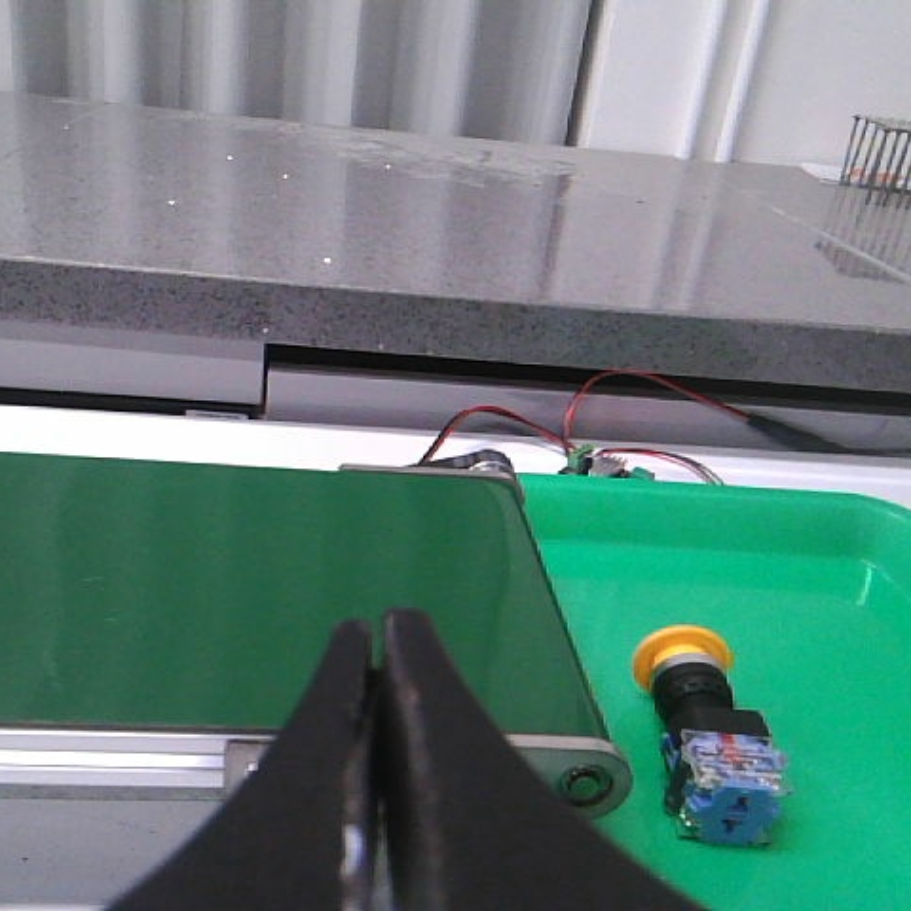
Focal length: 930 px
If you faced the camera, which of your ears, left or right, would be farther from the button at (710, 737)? right
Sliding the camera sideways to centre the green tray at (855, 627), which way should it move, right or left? right
